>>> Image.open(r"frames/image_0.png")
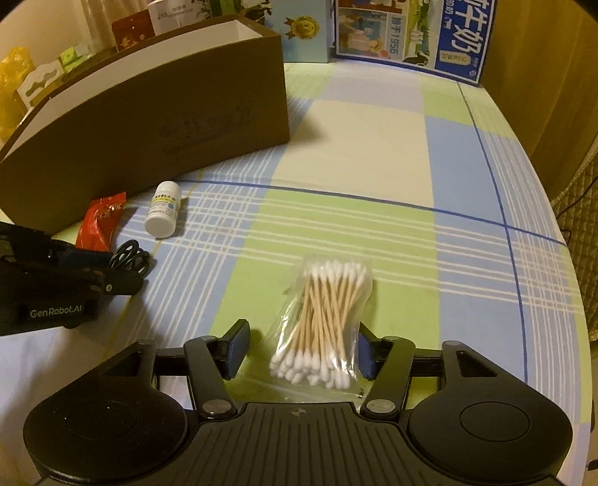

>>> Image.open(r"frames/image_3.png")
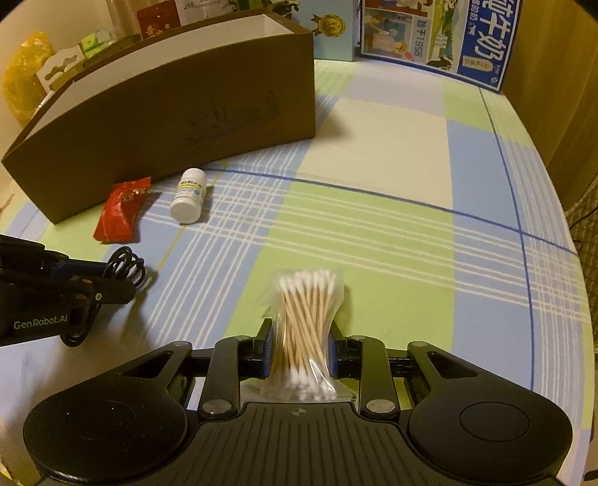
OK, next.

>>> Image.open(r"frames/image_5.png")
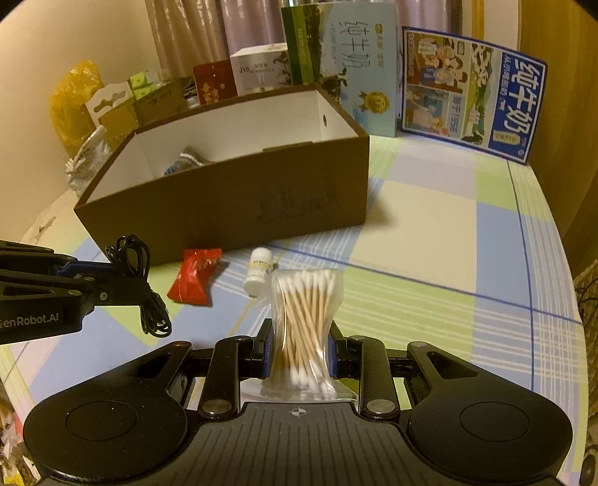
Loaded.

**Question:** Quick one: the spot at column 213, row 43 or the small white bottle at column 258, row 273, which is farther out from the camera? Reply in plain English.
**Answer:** I think the spot at column 213, row 43.

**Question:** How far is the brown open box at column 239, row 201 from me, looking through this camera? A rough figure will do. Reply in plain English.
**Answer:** It's roughly 28 centimeters from the lens.

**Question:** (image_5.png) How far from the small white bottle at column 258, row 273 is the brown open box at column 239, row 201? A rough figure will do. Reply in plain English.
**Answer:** Best guess: 8 centimeters.

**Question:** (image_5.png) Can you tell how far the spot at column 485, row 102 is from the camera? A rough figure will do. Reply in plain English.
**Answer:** 37 centimeters, roughly.

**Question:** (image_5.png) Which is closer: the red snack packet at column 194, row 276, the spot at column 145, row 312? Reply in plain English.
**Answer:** The spot at column 145, row 312 is the nearer one.

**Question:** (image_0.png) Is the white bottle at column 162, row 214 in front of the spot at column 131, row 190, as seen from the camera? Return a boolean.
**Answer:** true

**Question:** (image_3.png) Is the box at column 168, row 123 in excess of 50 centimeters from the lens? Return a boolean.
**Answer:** false

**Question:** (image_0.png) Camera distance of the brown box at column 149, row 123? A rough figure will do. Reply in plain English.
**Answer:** Roughly 20 centimeters.

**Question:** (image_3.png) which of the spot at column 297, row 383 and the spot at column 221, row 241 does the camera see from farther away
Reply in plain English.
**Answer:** The spot at column 221, row 241 is farther.

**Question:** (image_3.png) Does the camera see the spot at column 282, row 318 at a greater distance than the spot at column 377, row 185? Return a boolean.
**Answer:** false

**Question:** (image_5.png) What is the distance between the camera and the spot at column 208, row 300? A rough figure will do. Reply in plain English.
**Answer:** 29 centimeters.

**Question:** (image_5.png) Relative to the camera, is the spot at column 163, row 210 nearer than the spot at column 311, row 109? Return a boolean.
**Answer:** true

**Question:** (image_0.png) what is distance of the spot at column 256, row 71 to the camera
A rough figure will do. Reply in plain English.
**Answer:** Maybe 20 centimeters.

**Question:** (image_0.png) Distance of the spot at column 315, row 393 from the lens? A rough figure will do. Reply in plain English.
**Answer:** Roughly 13 centimeters.

